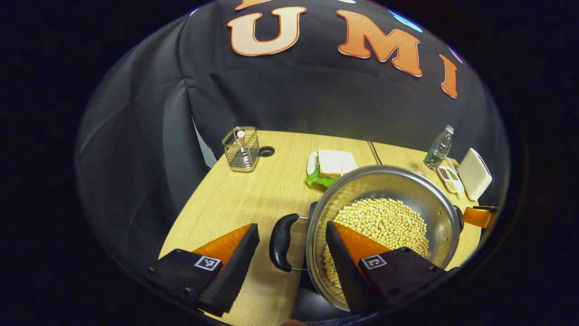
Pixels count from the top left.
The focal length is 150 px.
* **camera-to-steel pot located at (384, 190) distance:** 0.246 metres
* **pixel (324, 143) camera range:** 0.549 metres
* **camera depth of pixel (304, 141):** 0.557 metres
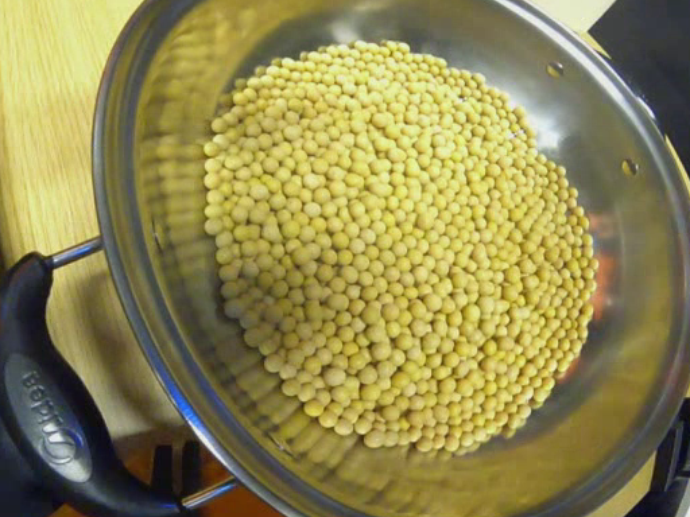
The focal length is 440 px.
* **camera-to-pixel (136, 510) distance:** 0.069 metres
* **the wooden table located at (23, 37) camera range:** 0.148 metres
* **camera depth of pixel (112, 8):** 0.173 metres
